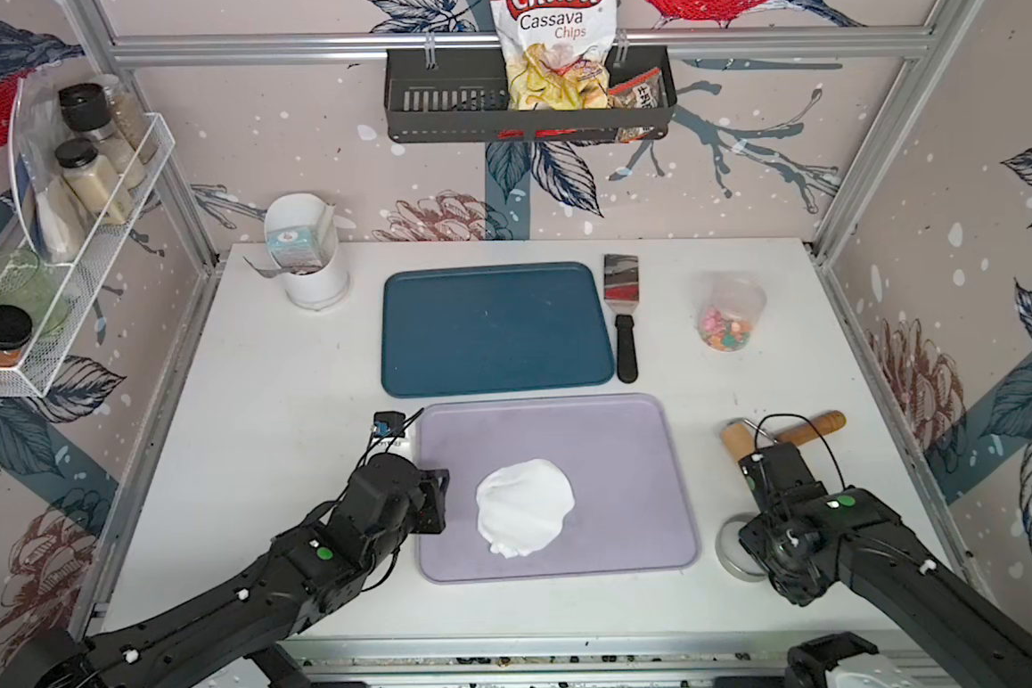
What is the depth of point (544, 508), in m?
0.90
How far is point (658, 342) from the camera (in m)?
1.09
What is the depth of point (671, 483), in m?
0.92
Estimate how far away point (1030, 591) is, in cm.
80.1
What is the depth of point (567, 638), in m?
0.82
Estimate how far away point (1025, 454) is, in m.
0.82
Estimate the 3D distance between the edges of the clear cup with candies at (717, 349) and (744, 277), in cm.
12.5
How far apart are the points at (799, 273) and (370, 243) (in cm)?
81.0
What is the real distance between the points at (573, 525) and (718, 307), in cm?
41.2
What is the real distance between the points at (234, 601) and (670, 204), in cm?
97.6
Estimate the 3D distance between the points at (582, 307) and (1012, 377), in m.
0.60
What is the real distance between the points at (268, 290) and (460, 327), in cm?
36.3
